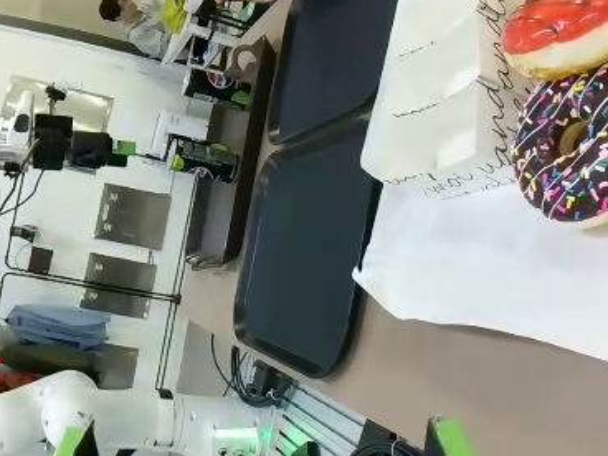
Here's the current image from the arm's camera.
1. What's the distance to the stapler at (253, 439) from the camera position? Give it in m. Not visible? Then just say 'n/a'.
n/a
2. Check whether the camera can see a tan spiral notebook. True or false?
false
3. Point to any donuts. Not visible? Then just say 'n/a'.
(587, 141)
